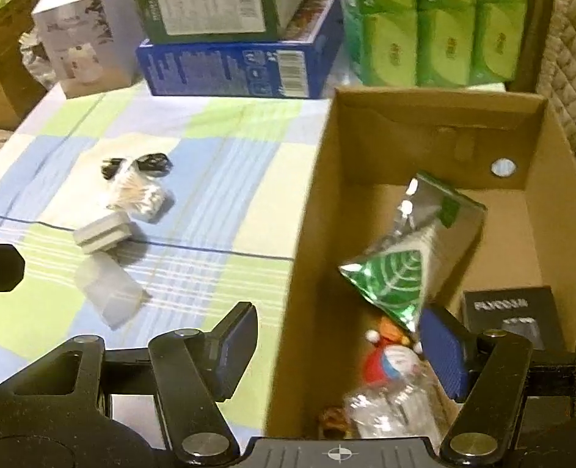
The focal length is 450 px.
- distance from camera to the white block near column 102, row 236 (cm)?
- Maybe 46.8 centimetres.
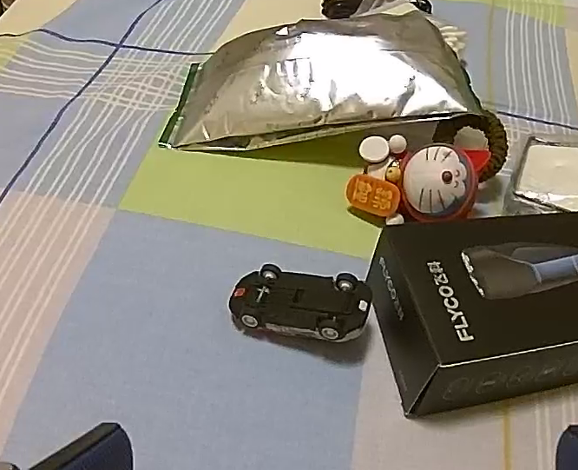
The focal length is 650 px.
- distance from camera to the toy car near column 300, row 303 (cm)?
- Maybe 29.1 centimetres.
